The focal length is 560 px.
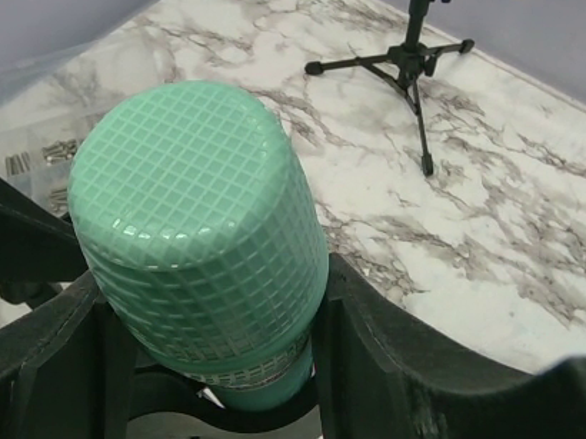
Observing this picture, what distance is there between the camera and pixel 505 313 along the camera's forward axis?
1.686 ft

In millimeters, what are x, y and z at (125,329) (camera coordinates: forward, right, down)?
(117, -36, 23)

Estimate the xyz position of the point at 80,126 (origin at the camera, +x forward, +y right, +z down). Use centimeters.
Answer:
(62.7, -24.5, -10.7)

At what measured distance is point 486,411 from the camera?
0.046m

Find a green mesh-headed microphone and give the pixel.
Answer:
[196,230]

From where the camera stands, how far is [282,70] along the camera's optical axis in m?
0.669

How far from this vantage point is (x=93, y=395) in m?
0.095

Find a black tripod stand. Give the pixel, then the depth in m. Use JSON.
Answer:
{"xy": [425, 59], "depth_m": 0.586}

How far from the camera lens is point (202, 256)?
7.8 cm

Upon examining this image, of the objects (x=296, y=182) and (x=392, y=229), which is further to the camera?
(x=392, y=229)

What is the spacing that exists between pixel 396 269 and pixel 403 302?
0.033m

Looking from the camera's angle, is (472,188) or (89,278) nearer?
(89,278)

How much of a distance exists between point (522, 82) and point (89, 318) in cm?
64.9

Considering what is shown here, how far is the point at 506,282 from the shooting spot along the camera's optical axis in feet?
1.734

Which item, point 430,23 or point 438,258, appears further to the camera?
point 430,23

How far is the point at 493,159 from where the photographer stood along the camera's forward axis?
59.6 centimetres

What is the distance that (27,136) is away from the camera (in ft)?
2.032

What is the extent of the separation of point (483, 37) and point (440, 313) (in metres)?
0.346

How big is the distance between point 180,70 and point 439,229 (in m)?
0.359
